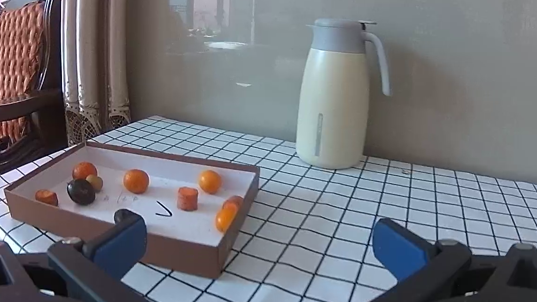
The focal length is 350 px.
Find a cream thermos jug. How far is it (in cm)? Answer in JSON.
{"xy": [333, 110], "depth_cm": 60.3}
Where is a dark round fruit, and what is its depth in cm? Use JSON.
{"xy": [82, 193], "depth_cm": 45.6}
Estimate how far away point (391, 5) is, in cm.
63.1
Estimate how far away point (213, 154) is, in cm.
68.5
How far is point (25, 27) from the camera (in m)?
0.930
